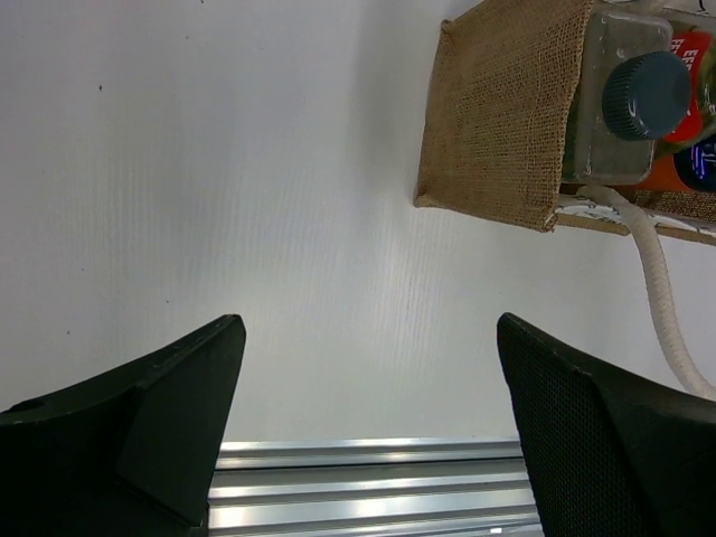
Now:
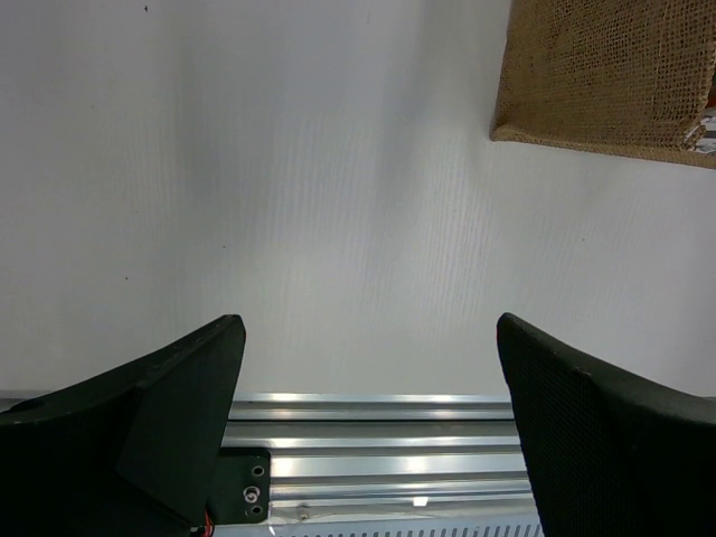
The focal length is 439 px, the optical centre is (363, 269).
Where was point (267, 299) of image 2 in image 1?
hidden
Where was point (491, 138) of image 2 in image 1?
[415, 204]
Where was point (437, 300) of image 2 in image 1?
[374, 348]
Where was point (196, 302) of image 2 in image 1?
[143, 358]
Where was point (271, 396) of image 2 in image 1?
hidden
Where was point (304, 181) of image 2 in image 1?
[248, 244]
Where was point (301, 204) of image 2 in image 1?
[245, 264]
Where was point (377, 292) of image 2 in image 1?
[318, 343]
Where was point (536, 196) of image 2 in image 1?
[458, 253]
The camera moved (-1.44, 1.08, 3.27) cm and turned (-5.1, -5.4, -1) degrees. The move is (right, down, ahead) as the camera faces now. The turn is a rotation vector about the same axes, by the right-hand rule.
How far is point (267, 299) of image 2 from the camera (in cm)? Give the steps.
Match in image 1: hidden, so can't triangulate
Depth by eye ≈ 31.9 cm
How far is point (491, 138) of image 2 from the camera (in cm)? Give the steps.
Match in image 1: (415, 204)
Lens distortion: small
Corrected for the turn = (415, 204) rotated by (5.1, 5.4, 1) degrees = (460, 163)
Disparity in x = 460 − 491 = -31 px
Pixels from centre = 460 − 363 = 97 px
Depth = (focal length × move right − pixels from centre × move ahead) / disparity = (439 × (-1.44) − 97 × 3.27) / (-31) = (-632.16 − 317.19) / (-31) = -949.35 / (-31) = 30.6 cm
